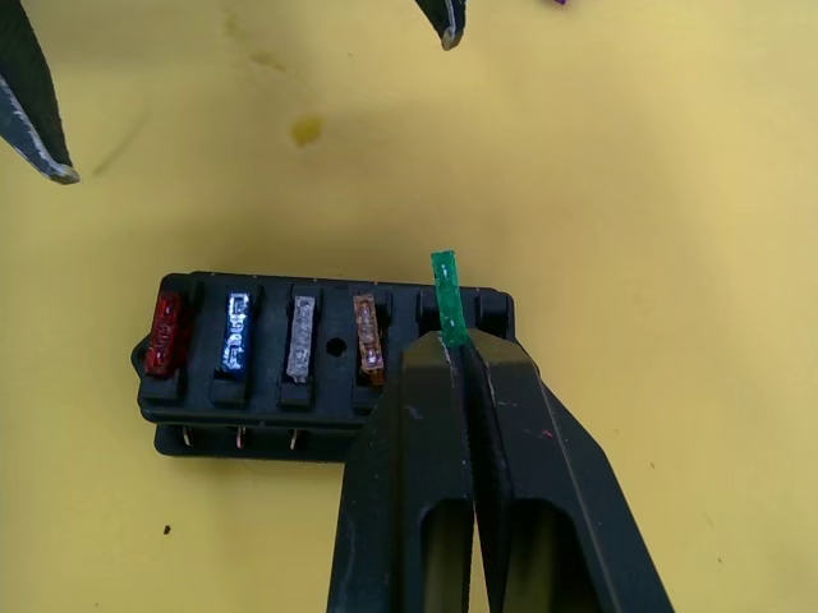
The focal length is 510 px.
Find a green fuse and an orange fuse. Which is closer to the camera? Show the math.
Green fuse: pixel (447, 300), depth ≈ 10.1 cm
Orange fuse: pixel (370, 337), depth ≈ 12.1 cm
Depths: 10.1 < 12.1
Closer to the camera: green fuse
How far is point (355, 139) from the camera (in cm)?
16.9
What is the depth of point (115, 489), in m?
0.130
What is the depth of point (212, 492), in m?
0.132
